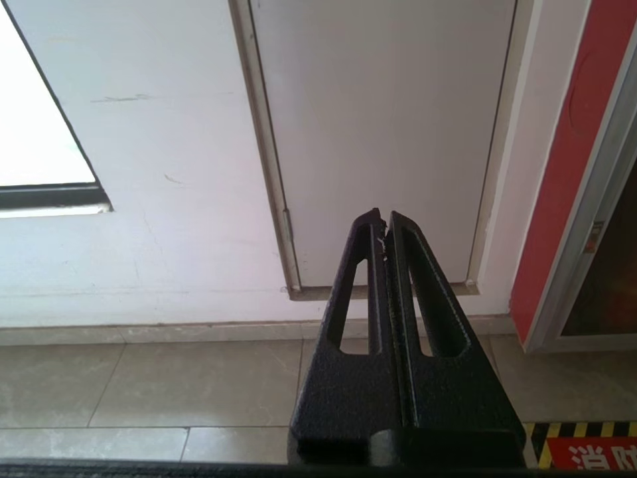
Could you figure out which of the point at x=212, y=270 and the point at x=382, y=157 is farther away?
the point at x=212, y=270
Find the distance between the point at x=281, y=396 and the camera. (Unit: meters)
1.3m
Not the pixel distance, the real one: how far is the point at x=101, y=348 from the point at x=281, y=396 (meters)?
0.7m
How far into the scene is the point at x=470, y=45, counting from the camera (meters)?
0.8m
Tell me the distance between the point at x=212, y=270 and the point at x=382, y=157. (Unit: meters)
0.6m
If I drew a straight line from the point at x=53, y=280 to the point at x=142, y=281, how long would it be (meters)?
0.3m
Need depth of the point at x=53, y=280 from the camera. (Unit: meters)
1.3m
Tell me how far into the scene the point at x=101, y=348 sits, measured from the camera. (Unit: meters)
1.5m
